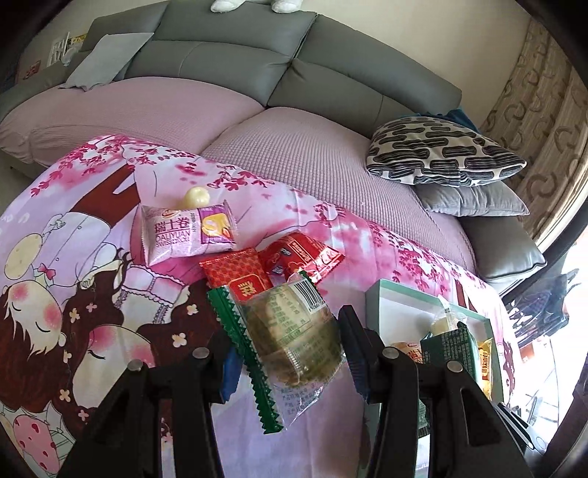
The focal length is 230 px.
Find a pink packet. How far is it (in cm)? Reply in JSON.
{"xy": [172, 233], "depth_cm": 18.2}
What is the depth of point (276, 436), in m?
0.136
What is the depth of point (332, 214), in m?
0.336
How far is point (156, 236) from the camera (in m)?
0.176
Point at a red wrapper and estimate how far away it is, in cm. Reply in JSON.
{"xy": [294, 253], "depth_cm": 21.0}
